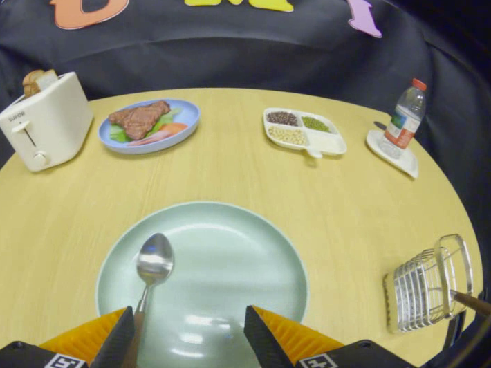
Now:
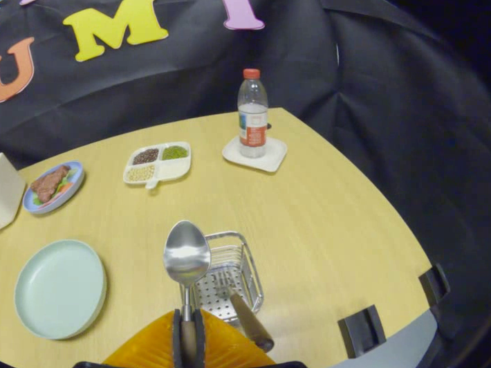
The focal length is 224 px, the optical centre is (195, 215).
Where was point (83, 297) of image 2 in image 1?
[252, 302]
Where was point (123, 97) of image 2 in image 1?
[232, 51]
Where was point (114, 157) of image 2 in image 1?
[231, 109]
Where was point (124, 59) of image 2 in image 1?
[240, 16]
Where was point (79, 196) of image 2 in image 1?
[195, 142]
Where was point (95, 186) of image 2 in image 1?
[219, 136]
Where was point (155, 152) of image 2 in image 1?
[292, 117]
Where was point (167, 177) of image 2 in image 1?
[325, 150]
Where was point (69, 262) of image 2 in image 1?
[213, 239]
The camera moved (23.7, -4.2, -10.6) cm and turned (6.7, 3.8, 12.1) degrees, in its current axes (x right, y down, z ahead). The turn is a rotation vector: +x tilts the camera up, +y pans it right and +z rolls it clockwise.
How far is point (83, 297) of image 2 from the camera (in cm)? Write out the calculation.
In image 1: (252, 302)
Lens distortion: too large to triangulate
Depth by eye ≈ 29.1 cm
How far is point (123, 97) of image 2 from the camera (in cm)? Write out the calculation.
In image 1: (232, 51)
Lens distortion: too large to triangulate
Depth by eye ≈ 70.8 cm
